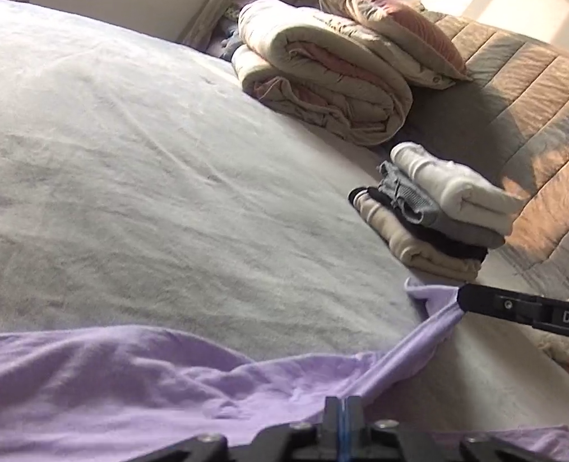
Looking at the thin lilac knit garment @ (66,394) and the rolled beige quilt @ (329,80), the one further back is the rolled beige quilt.
